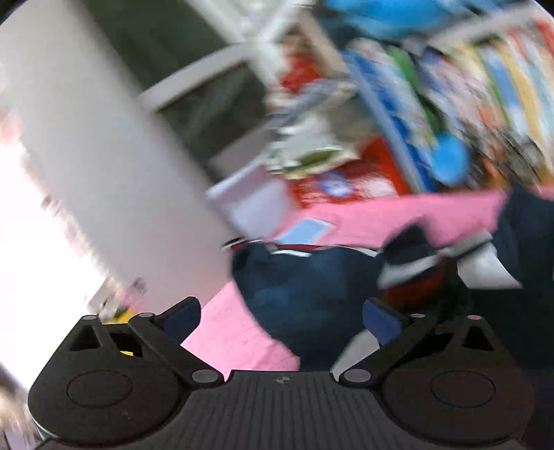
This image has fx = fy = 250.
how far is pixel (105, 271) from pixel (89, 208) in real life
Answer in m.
0.156 m
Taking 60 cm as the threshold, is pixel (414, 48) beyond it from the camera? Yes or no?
No
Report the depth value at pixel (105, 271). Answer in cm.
52.7 cm
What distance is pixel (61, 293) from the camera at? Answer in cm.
67.1 cm
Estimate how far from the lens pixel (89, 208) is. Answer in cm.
49.7 cm
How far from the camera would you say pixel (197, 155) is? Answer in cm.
63.9 cm
